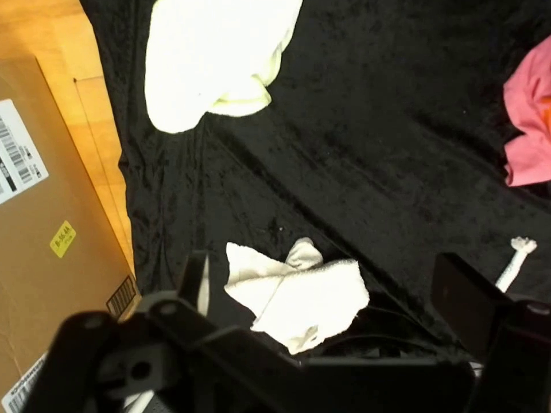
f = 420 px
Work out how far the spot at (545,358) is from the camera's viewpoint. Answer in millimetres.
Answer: about 92 mm
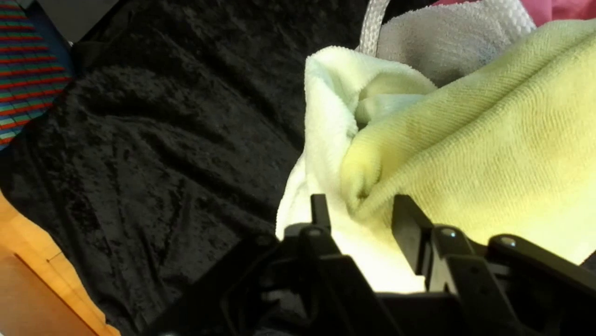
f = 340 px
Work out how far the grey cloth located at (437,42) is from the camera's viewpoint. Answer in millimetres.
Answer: about 235 mm
